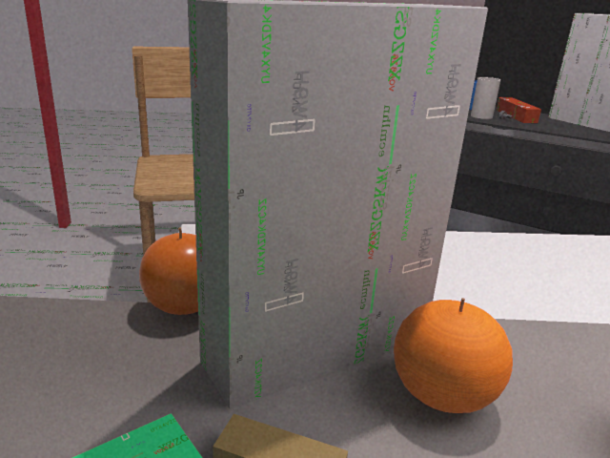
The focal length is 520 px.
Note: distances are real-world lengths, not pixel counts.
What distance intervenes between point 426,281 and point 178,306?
0.212 meters

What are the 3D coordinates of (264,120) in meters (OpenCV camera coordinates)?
(-0.023, -0.062, 0.296)

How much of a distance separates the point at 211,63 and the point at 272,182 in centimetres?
7.7

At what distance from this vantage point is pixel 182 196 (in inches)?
62.95

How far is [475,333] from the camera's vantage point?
0.354 m

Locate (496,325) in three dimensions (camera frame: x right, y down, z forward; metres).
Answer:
(0.132, 0.067, 0.368)

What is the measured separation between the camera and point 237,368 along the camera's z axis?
35.9 centimetres

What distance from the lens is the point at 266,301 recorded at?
0.349 metres

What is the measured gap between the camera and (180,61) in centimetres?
180.7

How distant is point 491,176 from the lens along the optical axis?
1526 mm

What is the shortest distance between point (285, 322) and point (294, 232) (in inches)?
2.74

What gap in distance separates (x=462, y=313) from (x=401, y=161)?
0.114 m

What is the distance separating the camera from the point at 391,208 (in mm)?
378

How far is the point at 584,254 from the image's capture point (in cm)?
64.6

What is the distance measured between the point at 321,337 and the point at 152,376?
136 mm

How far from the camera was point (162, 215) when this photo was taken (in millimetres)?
2560

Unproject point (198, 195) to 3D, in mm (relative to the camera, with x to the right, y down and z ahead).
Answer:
(-72, -23, 347)

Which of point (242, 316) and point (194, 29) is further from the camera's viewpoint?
point (242, 316)
